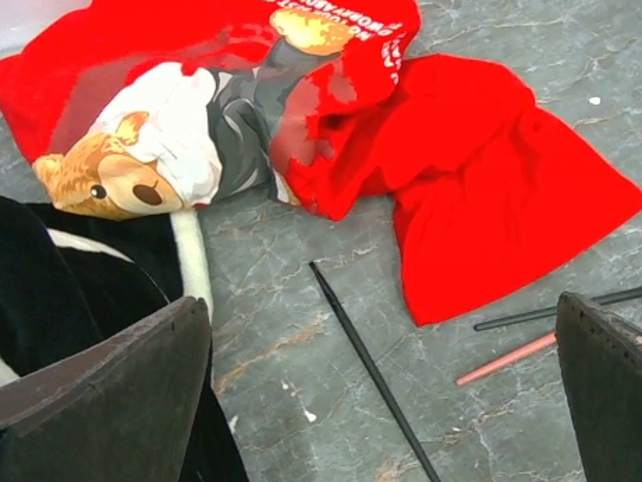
1. Which is more close to camera, the spot at pixel (171, 425) or the red cloth near (486, 177)?
spot at pixel (171, 425)
2. What is the depth value of the coral pencil near (507, 358) (millimetres)? A rough figure will do. Number only.
348
3. is the spot at pixel (78, 28) more distant from the lens than the spot at pixel (336, 461)
True or false?
True.
4. depth of the black pencil near (380, 385)
In millimetres, please. A rough figure will do. Number only.
356
